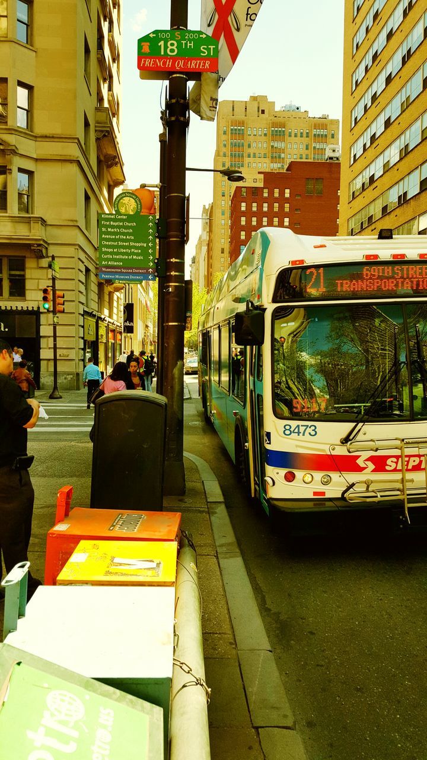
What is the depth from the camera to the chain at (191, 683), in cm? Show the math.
Opposite edges: (174, 656), (174, 699)
Actual size across the view ≈ 17.5 cm
Size in the image = 699 - 656 = 43 px
Focal length ≈ 520 px
Distance = focal length · actual size / size in the image = 520 · 17.5 / 43 = 211.6 cm
